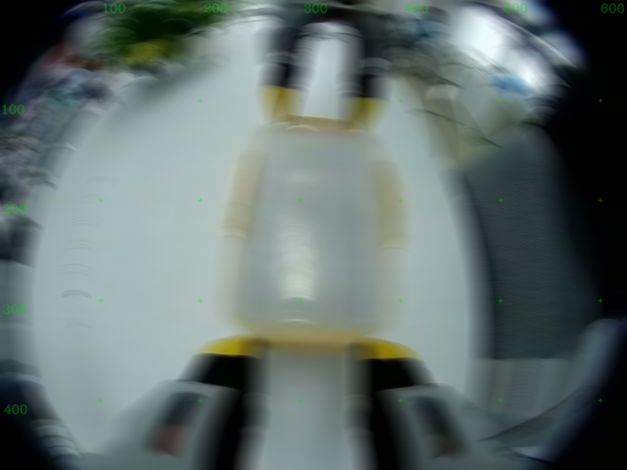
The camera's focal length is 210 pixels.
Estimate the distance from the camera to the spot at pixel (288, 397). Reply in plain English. The estimated depth of the spot at pixel (288, 397) from the camera is 15.5 centimetres.
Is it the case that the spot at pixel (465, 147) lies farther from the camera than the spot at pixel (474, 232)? yes
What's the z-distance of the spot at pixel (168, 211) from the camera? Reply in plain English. The image puts the spot at pixel (168, 211) at a depth of 20.9 centimetres.
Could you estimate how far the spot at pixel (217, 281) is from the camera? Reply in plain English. The depth of the spot at pixel (217, 281) is 18.8 centimetres.
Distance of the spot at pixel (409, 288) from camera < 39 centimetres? yes
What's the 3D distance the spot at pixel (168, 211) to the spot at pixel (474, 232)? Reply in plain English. Going straight from the spot at pixel (168, 211) to the spot at pixel (474, 232) covers 43.2 centimetres.
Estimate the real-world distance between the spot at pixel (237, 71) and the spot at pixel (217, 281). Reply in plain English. The distance from the spot at pixel (237, 71) to the spot at pixel (217, 281) is 46.2 centimetres.
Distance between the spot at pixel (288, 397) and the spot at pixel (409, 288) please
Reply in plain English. Straight-line distance, the spot at pixel (288, 397) to the spot at pixel (409, 288): 16.3 centimetres.
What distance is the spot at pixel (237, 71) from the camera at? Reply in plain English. Measured from the camera, the spot at pixel (237, 71) is 33.4 centimetres away.
